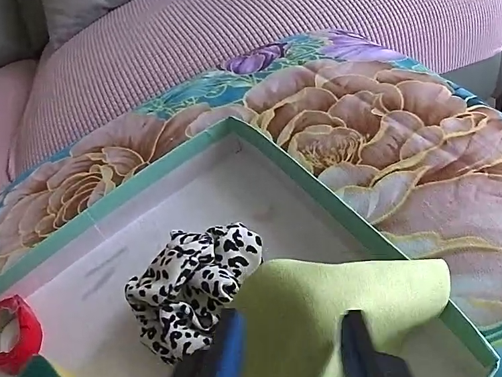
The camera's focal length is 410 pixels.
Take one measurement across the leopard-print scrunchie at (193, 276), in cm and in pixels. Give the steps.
Actual span ≈ 8.4 cm
Edges: (142, 344), (243, 223)
Span in pixels = sqrt((243 - 142)^2 + (344 - 223)^2) = 158 px
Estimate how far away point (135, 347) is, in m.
0.217
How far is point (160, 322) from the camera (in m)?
0.200
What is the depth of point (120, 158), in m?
0.341
